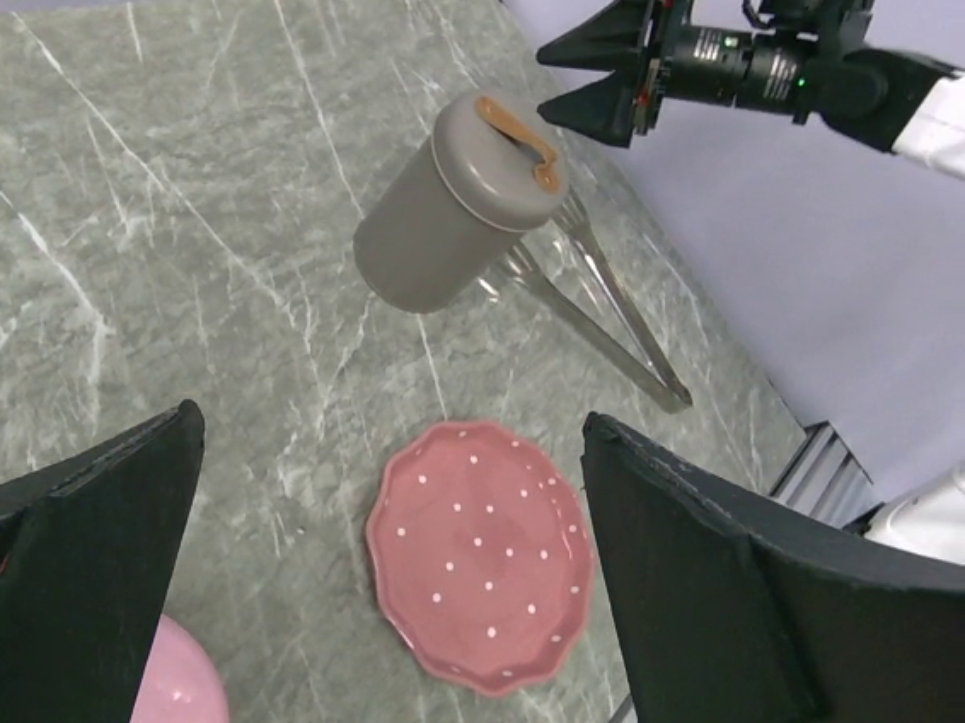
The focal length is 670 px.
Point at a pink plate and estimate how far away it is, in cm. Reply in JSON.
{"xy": [478, 537], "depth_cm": 50.6}
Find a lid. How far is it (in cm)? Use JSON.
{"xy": [500, 162], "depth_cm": 45.4}
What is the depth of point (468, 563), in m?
0.493
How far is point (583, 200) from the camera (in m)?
0.763
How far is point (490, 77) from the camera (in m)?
0.772
